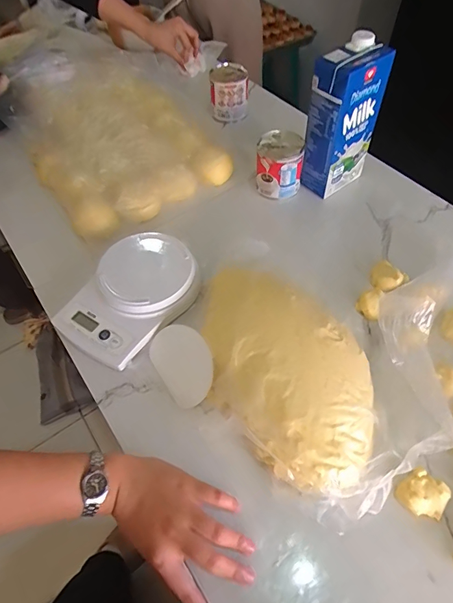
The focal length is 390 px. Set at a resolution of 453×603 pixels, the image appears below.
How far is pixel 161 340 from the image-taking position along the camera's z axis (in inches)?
18.64

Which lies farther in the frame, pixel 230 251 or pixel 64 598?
pixel 64 598

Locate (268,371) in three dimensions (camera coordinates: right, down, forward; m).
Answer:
(0.043, 0.073, 0.402)

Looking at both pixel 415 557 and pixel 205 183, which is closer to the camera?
pixel 415 557

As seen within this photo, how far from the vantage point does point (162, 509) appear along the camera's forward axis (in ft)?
1.156

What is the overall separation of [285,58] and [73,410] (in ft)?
4.967

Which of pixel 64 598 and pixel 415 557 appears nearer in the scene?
pixel 415 557

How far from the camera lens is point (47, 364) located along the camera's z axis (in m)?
1.294

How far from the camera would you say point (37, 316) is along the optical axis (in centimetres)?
137.9

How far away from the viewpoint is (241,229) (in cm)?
54.1

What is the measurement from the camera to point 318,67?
49.6 centimetres

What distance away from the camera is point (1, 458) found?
0.322 metres

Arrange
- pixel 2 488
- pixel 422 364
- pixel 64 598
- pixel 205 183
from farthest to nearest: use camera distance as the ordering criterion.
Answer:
1. pixel 64 598
2. pixel 205 183
3. pixel 422 364
4. pixel 2 488

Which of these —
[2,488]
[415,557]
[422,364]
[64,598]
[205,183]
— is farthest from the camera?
[64,598]

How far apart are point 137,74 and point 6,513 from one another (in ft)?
2.408

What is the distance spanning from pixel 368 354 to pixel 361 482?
0.147 meters

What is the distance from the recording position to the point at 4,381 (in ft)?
4.606

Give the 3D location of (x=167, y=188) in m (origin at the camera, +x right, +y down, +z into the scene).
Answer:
(-0.088, -0.170, 0.586)

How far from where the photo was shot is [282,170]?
1.868 ft

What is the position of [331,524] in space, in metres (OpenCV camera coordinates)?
(0.101, 0.213, 0.372)

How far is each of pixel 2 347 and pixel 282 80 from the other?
149.3 cm

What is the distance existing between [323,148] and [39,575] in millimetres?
1210

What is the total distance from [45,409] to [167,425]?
3.303 feet
